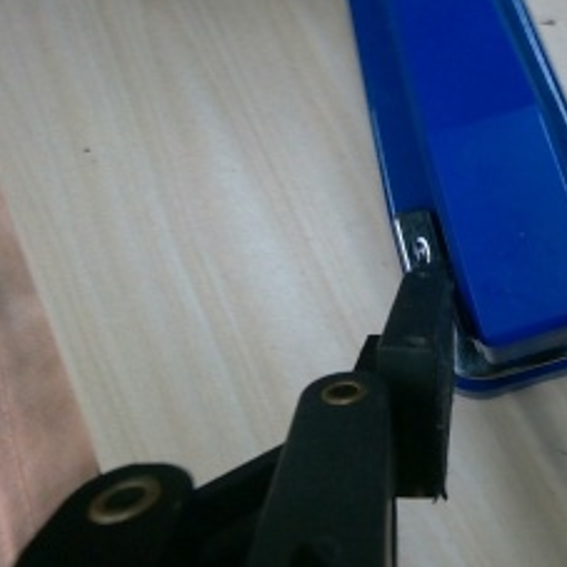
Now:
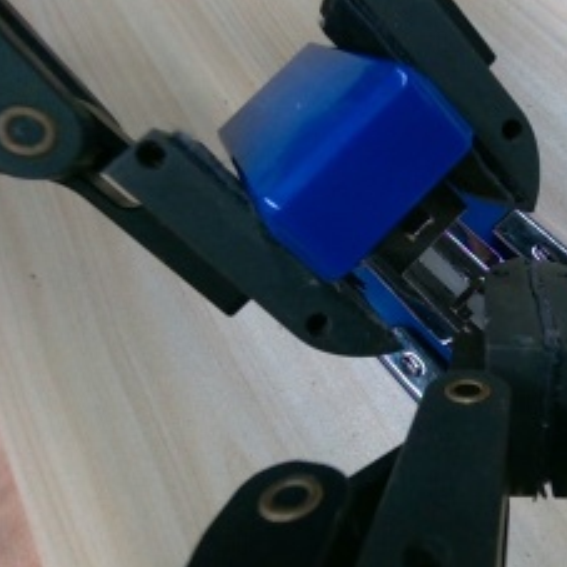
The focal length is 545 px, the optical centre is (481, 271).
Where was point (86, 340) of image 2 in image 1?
[152, 234]
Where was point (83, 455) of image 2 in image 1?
[148, 361]
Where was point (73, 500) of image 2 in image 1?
[136, 407]
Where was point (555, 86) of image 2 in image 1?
out of view
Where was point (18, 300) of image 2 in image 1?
[67, 172]
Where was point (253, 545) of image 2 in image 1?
on the gripper
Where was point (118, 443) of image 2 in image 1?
[190, 355]
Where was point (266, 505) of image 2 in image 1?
on the gripper
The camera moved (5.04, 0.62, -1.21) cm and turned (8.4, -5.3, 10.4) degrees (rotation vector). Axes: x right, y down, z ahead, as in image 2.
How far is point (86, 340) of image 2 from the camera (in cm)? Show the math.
Match in image 1: (152, 234)
Lens distortion: small
With the camera's turn undone = (152, 234) rotated by (-8.4, 5.3, -10.4) degrees = (221, 367)
Shift in x = 221 - 86 = 135 px
Pixels from centre = 221 - 481 = -260 px
Depth = (focal length * move right - pixels from centre * move ahead) / shift = (545 * 5.04 - (-260) * (-1.21)) / 135 = (2746.8 - 314.6) / 135 = 2432.2 / 135 = 18.0 cm
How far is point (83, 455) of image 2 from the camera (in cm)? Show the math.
Match in image 1: (148, 361)
Lens distortion: small
With the camera's turn undone = (148, 361) rotated by (-8.4, 5.3, -10.4) degrees = (229, 493)
Shift in x = 229 - 83 = 146 px
Pixels from centre = 229 - 481 = -252 px
Depth = (focal length * move right - pixels from centre * move ahead) / shift = (545 * 5.04 - (-252) * (-1.21)) / 146 = (2746.8 - 304.92) / 146 = 2441.88 / 146 = 16.7 cm
